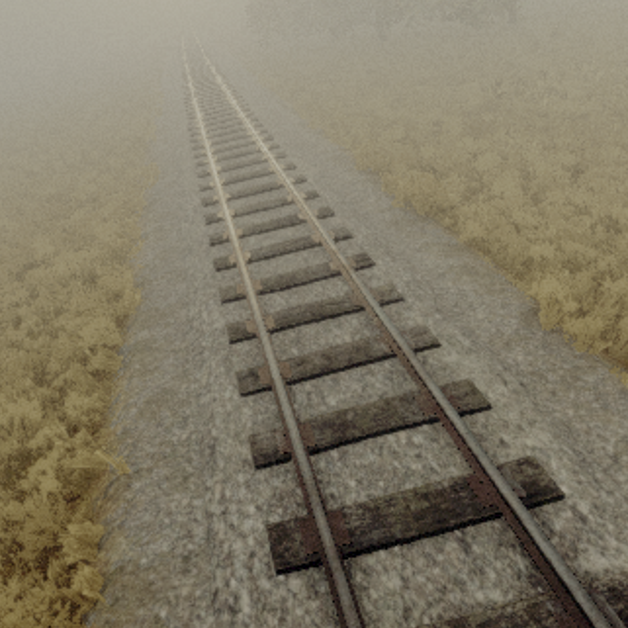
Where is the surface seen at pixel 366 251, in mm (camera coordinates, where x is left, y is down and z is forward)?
(-846, -1095, 10634)

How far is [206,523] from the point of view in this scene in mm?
6407

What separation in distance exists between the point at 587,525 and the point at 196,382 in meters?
4.61

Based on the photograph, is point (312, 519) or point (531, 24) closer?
point (312, 519)

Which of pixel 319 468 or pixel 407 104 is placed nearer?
pixel 319 468

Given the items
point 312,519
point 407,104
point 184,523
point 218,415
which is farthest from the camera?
point 407,104

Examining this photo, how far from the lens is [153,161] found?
1980 centimetres

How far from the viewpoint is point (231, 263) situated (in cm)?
1094

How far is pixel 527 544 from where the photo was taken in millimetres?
5522

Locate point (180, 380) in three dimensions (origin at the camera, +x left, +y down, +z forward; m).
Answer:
(1.81, 0.85, 8.50)

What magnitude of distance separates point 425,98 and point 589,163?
844 centimetres

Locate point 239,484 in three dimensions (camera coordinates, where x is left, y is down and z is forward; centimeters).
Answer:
(78, 163, 658)

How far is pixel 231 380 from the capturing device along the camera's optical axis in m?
8.06

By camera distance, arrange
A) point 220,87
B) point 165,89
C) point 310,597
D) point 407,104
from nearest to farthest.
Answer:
point 310,597, point 407,104, point 220,87, point 165,89

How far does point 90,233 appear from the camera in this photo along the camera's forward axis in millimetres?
14589

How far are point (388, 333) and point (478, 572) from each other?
3320 mm

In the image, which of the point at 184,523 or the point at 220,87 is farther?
the point at 220,87

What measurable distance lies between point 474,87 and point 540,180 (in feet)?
31.2

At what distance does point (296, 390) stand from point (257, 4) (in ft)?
113

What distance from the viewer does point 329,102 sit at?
23.0m

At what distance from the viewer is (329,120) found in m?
20.4

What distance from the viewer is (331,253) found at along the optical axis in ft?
34.8
